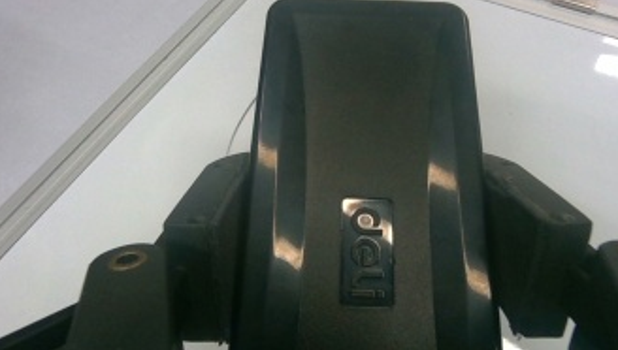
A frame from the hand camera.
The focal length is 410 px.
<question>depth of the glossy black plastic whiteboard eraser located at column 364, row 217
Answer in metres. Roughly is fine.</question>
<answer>0.08 m</answer>
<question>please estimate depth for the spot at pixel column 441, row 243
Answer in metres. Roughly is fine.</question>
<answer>0.08 m</answer>
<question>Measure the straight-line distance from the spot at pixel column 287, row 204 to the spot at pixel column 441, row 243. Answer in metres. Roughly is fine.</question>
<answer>0.03 m</answer>
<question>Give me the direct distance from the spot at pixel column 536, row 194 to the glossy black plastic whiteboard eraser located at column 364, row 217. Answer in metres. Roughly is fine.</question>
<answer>0.03 m</answer>
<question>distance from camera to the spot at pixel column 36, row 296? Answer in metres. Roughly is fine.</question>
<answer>0.16 m</answer>
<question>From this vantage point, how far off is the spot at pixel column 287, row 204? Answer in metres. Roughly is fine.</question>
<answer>0.08 m</answer>
